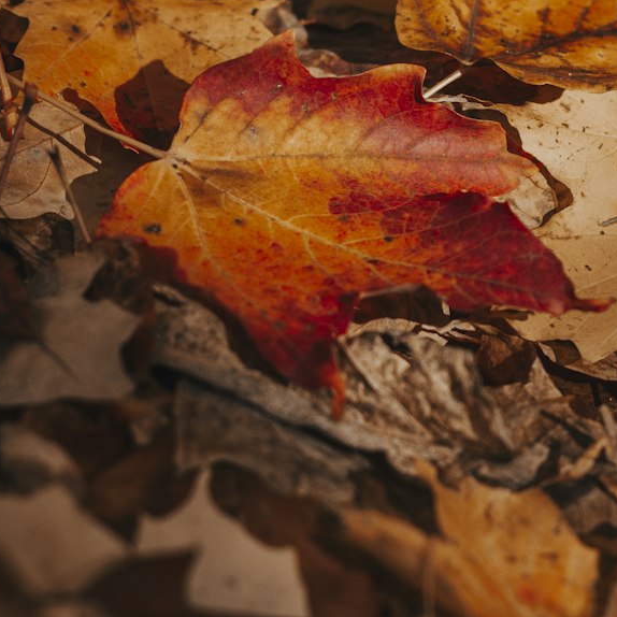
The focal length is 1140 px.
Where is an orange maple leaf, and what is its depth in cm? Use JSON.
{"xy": [333, 206], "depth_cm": 20.4}
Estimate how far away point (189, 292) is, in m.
0.194
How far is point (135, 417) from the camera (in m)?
0.186
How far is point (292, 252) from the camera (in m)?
0.200
